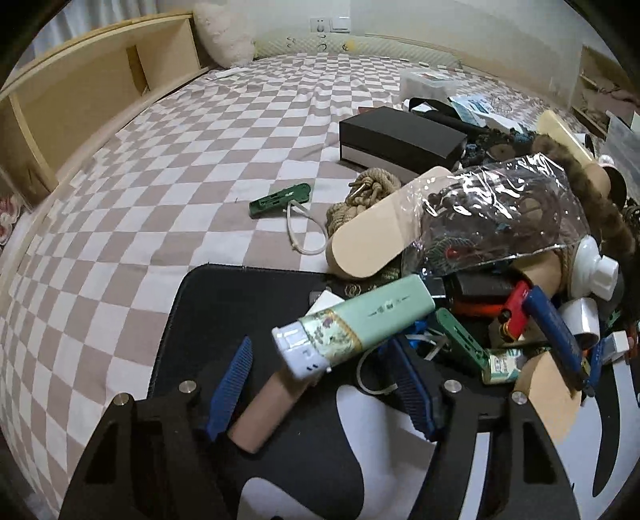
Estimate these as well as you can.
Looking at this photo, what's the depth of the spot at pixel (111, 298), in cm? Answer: 14.0 cm.
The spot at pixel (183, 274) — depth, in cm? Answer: 15.5 cm.
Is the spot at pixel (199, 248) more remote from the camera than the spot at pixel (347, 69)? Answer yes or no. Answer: No.
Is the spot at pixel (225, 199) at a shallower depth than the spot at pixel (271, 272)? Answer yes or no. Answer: No.
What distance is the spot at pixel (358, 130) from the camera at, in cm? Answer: 21.0 cm.
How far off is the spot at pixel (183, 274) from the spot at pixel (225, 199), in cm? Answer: 8.7 cm.
